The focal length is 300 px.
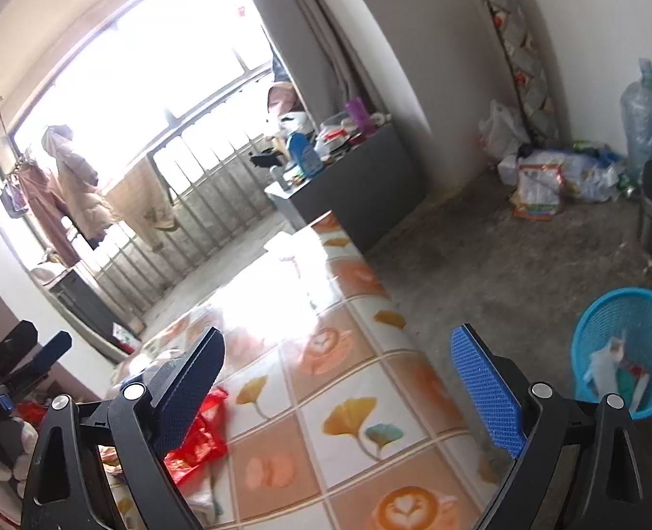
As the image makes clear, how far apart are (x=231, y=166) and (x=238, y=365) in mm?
2171

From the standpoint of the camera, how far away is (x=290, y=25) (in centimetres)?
100.6

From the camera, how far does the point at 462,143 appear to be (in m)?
1.096

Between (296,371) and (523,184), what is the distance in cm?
103.0

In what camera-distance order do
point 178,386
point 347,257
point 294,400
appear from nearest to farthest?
1. point 178,386
2. point 294,400
3. point 347,257

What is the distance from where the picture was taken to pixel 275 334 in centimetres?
35.5

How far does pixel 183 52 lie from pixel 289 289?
2574mm

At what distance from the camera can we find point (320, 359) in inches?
11.14

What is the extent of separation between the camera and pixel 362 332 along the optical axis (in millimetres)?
287

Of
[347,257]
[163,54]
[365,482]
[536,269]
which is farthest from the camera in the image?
[163,54]

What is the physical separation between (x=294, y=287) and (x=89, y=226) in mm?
1851

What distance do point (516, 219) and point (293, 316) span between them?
910mm

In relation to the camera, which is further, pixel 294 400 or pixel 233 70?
pixel 233 70

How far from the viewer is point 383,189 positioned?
117.2 centimetres

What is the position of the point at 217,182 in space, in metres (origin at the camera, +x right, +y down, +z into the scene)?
(-0.888, -0.659, 2.220)

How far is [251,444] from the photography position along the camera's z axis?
9.55 inches

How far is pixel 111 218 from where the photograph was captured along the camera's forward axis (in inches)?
62.86

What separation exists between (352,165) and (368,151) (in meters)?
0.095

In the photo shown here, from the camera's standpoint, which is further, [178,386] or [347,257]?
[347,257]

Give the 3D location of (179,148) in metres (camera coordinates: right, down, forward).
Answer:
(-1.184, -0.905, 2.014)

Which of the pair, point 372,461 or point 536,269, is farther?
point 536,269

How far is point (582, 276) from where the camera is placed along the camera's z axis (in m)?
0.579

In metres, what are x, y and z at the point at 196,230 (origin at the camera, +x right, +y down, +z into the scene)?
(-1.093, -0.281, 2.315)
